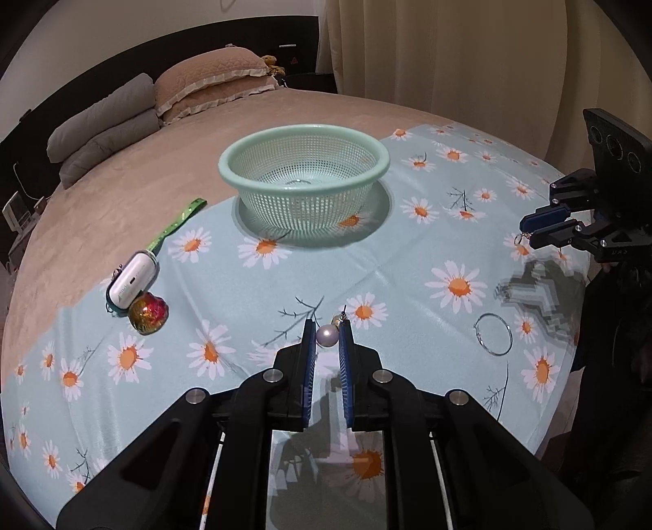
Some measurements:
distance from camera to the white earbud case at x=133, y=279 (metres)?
around 0.22 metres
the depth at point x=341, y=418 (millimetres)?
around 155 millimetres
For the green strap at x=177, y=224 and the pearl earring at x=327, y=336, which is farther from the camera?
the green strap
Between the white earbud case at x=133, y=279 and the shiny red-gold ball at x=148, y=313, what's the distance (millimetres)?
around 56 millimetres
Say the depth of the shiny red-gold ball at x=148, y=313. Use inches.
around 8 inches
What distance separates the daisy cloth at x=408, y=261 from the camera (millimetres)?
around 257 millimetres
